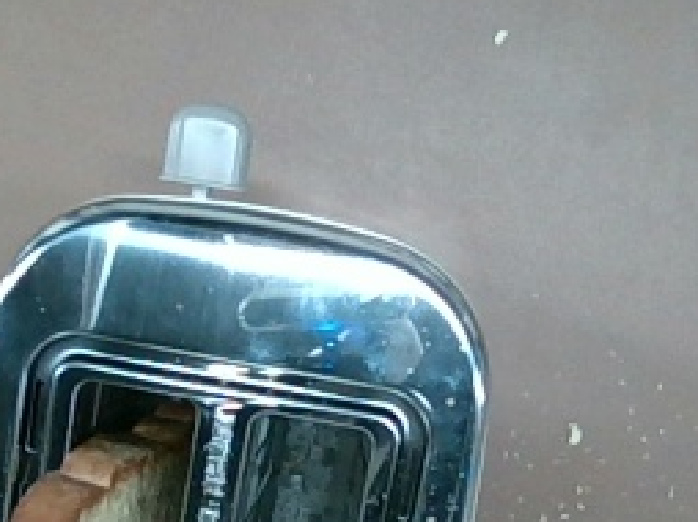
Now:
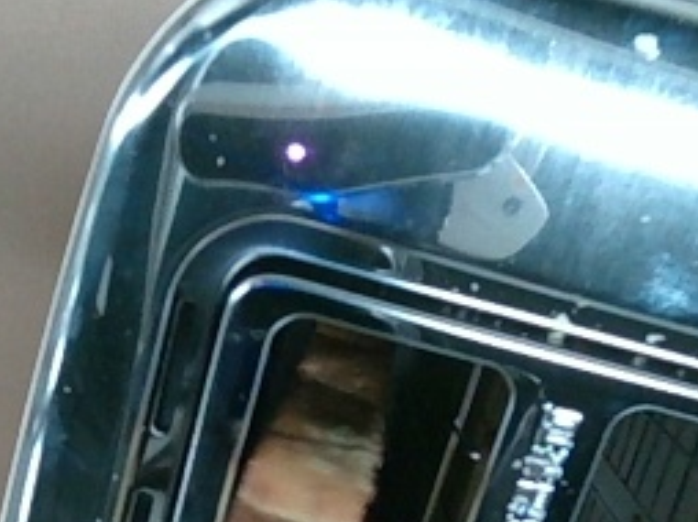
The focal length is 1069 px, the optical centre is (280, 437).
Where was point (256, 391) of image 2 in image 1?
[71, 422]
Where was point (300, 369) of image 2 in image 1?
[97, 409]
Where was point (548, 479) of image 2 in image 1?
[222, 453]
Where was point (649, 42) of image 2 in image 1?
[230, 238]
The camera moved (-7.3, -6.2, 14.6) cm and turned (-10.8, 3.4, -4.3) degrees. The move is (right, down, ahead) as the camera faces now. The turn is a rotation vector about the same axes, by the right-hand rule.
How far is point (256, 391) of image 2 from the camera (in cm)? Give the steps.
Same point in image 1: (71, 422)
Lens distortion: small
With the camera's turn undone = (71, 422) rotated by (10.8, -3.4, 4.3) degrees = (8, 197)
Disparity in x = 8 - 256 = -248 px
Pixels from centre = 8 - 280 = -272 px
Depth = (focal length · move right - pixels from centre · move ahead) / disparity = (1069 · (-7.3) - (-272) · 14.6) / (-248) = (-7803.7 - (-3971.2)) / (-248) = -3832.5 / (-248) = 15.5 cm
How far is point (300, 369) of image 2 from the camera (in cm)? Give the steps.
Same point in image 1: (97, 409)
Lens distortion: small
With the camera's turn undone = (97, 409) rotated by (10.8, -3.4, 4.3) degrees = (36, 186)
Disparity in x = 36 - 300 = -264 px
Pixels from centre = 36 - 280 = -244 px
Depth = (focal length · move right - pixels from centre · move ahead) / disparity = (1069 · (-7.3) - (-244) · 14.6) / (-264) = (-7803.7 - (-3562.4)) / (-264) = -4241.3 / (-264) = 16.1 cm
